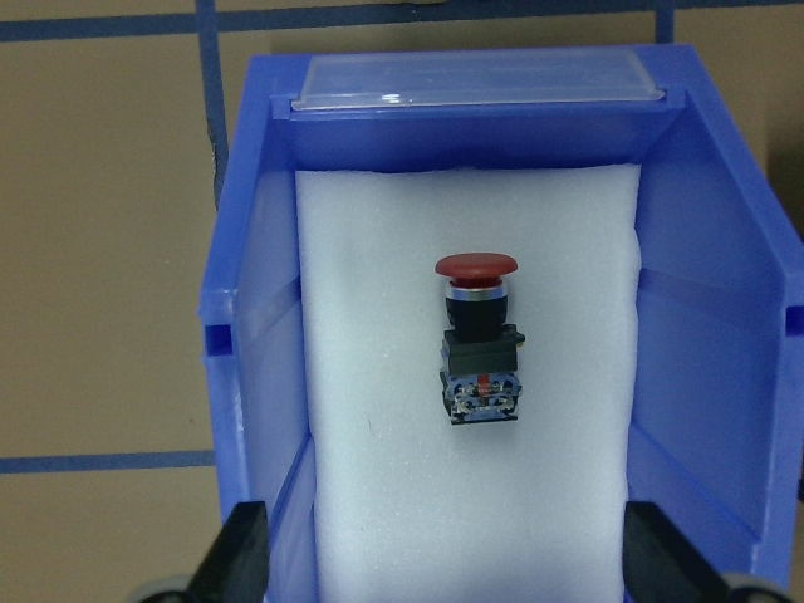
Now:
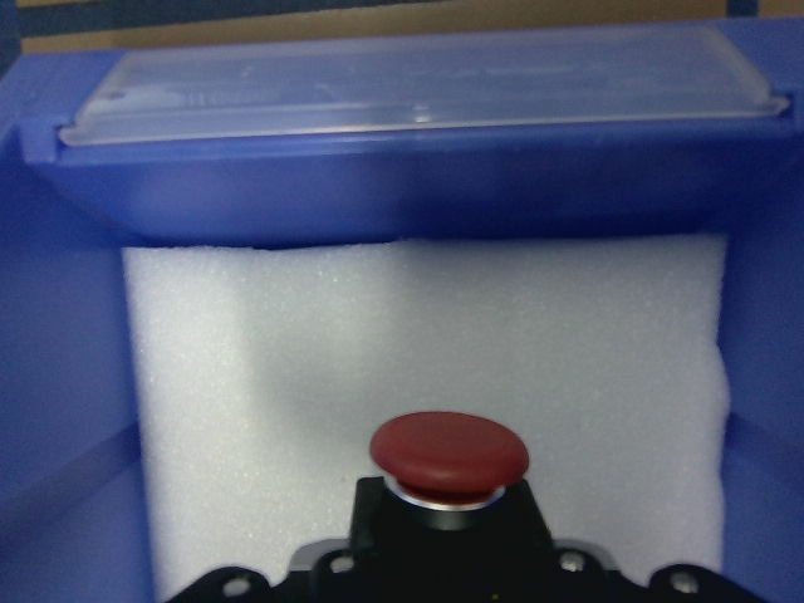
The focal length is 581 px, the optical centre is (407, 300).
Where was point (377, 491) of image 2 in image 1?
on the gripper
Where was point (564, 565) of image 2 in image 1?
on the gripper
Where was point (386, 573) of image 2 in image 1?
moved
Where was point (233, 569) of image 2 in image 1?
on the gripper
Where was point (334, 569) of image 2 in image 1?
on the gripper
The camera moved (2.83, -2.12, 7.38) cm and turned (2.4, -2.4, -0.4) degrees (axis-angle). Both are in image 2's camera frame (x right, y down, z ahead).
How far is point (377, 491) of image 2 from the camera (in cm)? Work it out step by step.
Same point in image 1: it moves with the camera, so can't triangulate
Depth by eye ≈ 14.5 cm
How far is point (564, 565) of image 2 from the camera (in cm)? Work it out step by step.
Same point in image 1: it moves with the camera, so can't triangulate
Depth by eye ≈ 11.2 cm
